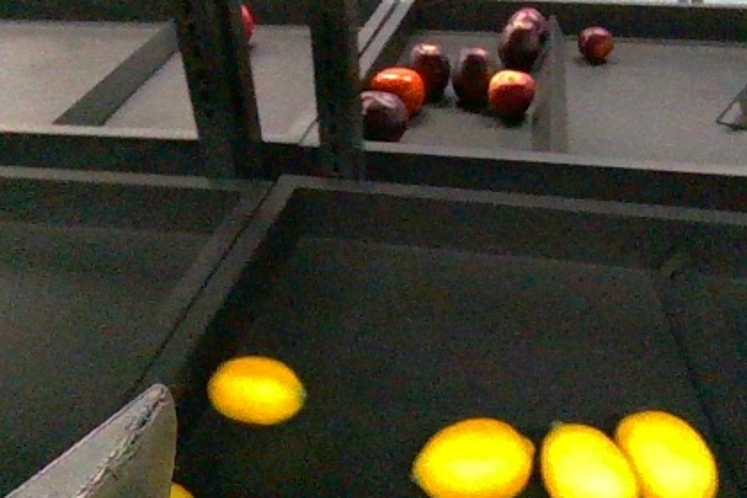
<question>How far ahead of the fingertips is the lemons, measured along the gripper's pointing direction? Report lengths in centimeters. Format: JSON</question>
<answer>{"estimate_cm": 29.5}</answer>
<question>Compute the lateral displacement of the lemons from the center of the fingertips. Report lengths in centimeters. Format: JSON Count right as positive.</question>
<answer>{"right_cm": 3.9}</answer>
